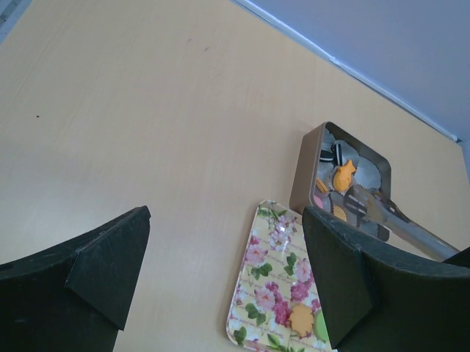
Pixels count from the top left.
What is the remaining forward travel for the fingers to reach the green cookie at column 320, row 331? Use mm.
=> Something like 10 mm.
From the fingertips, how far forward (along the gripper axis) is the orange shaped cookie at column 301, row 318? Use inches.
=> 0.9 in from the fingertips.
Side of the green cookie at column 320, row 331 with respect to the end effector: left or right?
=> Right.
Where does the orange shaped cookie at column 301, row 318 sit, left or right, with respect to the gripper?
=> Pretty sure it's right.
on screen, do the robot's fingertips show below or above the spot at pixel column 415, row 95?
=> The robot's fingertips appear below the spot at pixel column 415, row 95 in the 2D image.
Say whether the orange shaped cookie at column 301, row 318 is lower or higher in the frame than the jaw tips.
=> The orange shaped cookie at column 301, row 318 is lower in the frame.
